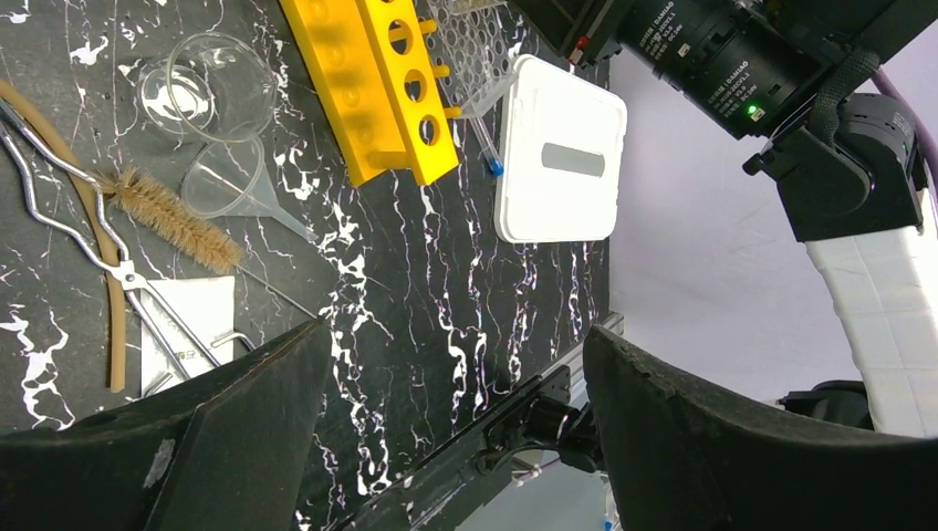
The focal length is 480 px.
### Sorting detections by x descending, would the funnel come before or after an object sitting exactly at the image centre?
After.

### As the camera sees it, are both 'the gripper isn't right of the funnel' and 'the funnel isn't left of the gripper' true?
No.

